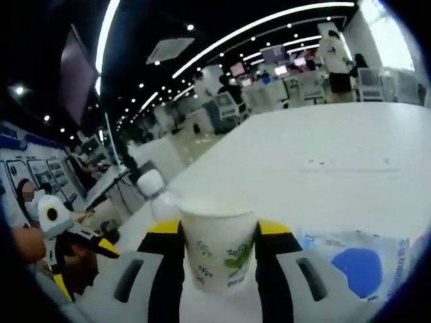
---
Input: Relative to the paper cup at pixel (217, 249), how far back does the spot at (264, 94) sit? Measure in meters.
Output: 2.84 m
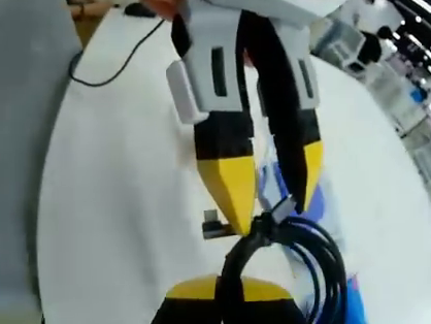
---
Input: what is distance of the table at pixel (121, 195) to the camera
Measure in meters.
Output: 0.22 m
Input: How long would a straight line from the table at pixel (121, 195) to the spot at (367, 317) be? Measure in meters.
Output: 0.40 m
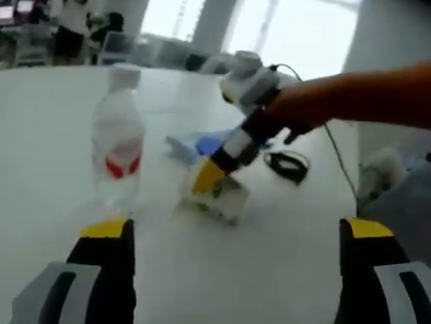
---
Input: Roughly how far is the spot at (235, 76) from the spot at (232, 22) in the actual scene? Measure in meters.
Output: 3.06 m
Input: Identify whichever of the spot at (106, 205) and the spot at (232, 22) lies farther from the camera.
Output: the spot at (232, 22)
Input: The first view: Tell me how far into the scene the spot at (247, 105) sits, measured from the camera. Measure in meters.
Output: 2.96 m
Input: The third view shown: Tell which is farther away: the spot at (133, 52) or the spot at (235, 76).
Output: the spot at (133, 52)
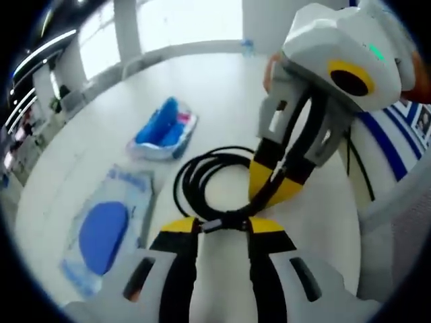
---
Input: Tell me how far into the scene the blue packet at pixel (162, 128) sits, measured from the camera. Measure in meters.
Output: 0.23 m
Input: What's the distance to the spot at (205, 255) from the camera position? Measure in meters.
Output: 0.12 m
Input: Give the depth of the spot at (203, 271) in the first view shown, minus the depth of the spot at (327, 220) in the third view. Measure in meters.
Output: -0.26 m
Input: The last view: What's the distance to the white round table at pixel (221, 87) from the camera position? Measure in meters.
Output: 0.41 m
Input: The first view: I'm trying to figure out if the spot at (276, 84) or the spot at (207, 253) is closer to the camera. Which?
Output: the spot at (207, 253)
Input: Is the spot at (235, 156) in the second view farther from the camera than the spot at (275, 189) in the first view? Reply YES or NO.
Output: NO
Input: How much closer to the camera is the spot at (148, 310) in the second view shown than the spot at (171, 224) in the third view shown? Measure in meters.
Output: 0.10 m
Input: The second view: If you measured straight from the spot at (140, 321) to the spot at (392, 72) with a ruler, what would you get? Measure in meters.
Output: 3.70 m
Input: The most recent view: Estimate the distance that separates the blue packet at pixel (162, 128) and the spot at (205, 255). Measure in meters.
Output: 0.21 m
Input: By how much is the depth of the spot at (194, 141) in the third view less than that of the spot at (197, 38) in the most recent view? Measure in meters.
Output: 1.13 m
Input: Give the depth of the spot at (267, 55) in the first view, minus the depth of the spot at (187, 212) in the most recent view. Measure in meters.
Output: 2.17 m
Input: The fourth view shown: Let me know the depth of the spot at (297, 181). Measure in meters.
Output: 0.11 m
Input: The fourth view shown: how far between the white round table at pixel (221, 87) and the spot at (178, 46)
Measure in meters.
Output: 2.15 m
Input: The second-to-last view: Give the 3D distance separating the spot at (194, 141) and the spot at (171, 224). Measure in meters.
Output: 0.22 m
